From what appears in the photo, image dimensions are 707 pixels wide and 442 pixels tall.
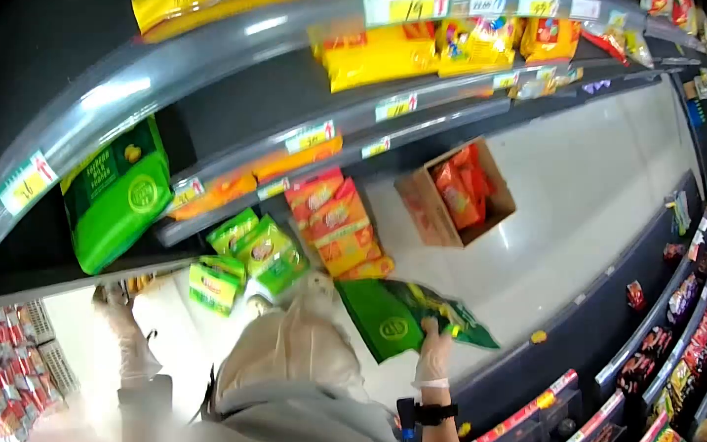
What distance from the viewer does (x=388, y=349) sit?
0.49m

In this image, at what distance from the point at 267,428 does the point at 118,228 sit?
351 millimetres

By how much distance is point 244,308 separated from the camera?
1.17 m

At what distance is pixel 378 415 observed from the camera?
0.33 m

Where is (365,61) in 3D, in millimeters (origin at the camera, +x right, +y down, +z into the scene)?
(19, -262, 449)

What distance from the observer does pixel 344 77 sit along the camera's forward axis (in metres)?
0.46

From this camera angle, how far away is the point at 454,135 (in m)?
1.27

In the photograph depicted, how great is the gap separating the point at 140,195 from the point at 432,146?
111.0cm

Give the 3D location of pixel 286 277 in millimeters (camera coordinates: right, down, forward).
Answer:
(-269, 227, 1190)

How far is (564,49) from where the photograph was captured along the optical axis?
526mm

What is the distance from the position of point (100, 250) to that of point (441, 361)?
0.59 meters

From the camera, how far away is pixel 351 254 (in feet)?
3.90

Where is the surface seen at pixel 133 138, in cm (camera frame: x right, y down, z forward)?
(-34.3, -13.4, 37.0)

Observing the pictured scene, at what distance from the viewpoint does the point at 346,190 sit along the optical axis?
117.7 cm

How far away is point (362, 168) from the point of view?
1.23 metres

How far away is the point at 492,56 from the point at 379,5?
41.2 cm

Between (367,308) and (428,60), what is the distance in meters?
0.47
